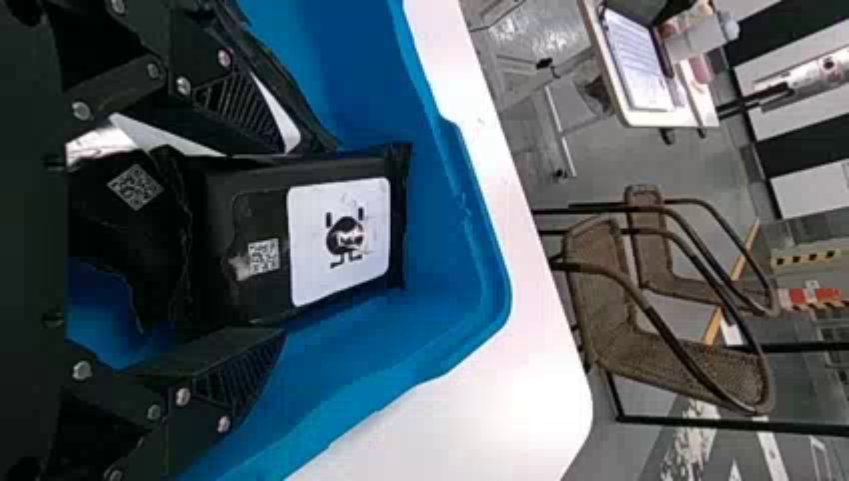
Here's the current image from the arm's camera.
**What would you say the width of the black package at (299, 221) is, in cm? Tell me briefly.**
Approximately 7cm.

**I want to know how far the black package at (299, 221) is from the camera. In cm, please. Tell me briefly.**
It's about 19cm away.

